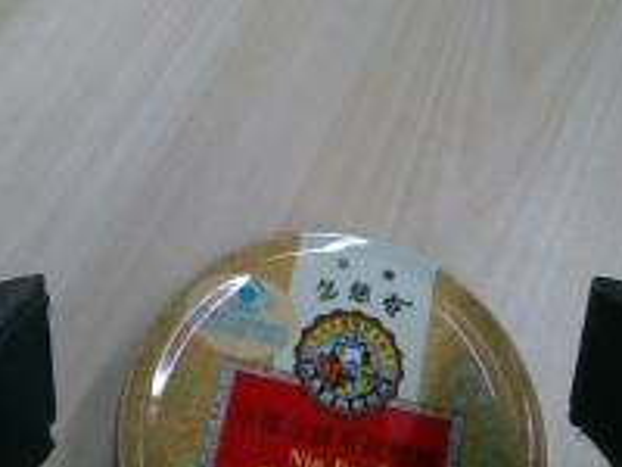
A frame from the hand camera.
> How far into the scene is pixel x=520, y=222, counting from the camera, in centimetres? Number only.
16.0
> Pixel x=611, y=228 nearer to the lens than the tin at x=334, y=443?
no
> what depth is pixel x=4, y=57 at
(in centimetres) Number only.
15.4
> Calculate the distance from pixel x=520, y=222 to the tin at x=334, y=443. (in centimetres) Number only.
7.7
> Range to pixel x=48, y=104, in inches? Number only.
6.0
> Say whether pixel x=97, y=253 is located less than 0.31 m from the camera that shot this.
yes
